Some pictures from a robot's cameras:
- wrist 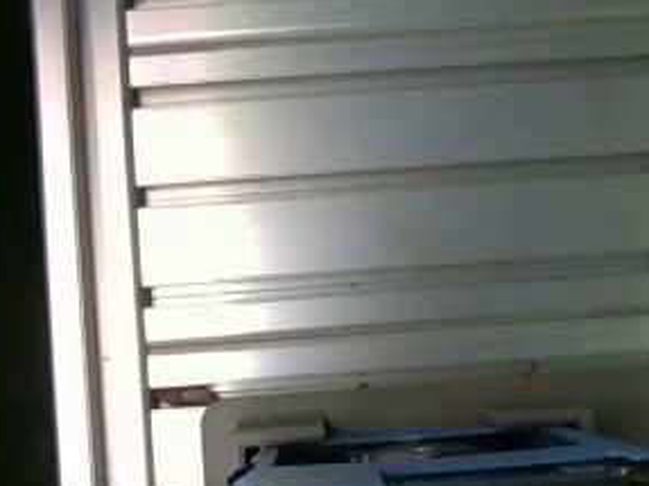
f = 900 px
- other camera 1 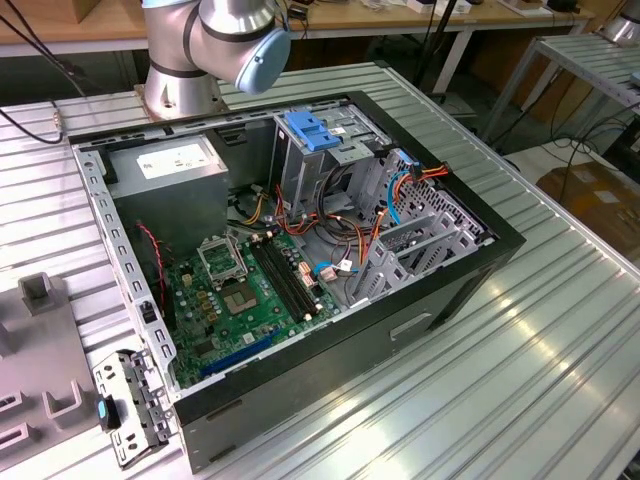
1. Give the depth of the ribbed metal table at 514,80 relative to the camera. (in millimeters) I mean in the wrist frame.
361 mm
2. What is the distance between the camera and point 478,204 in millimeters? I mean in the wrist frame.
357 mm
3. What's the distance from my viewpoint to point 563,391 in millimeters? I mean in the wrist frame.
345 mm
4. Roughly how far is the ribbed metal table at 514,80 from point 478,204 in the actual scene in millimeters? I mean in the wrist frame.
52 mm
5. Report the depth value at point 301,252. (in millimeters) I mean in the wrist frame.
354 mm
